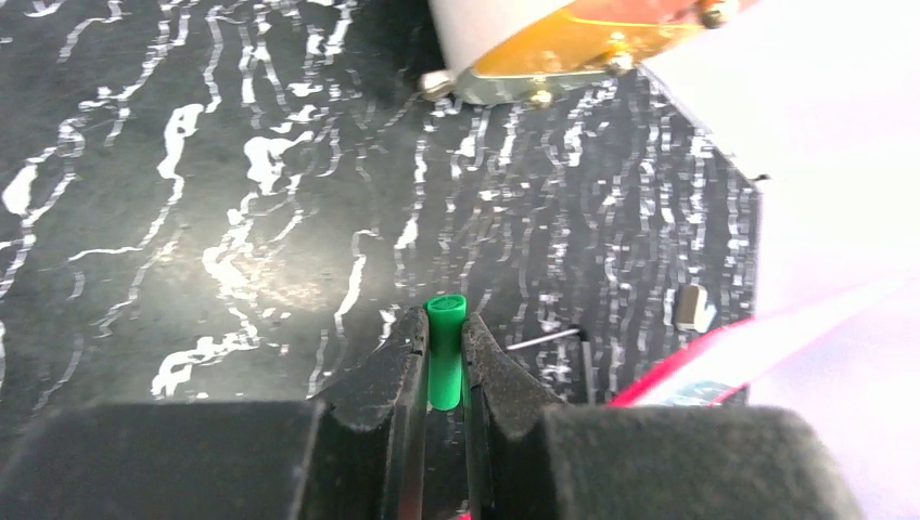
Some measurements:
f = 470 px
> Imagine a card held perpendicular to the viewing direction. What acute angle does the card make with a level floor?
Approximately 39 degrees.
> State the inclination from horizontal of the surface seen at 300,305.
Approximately 0 degrees.
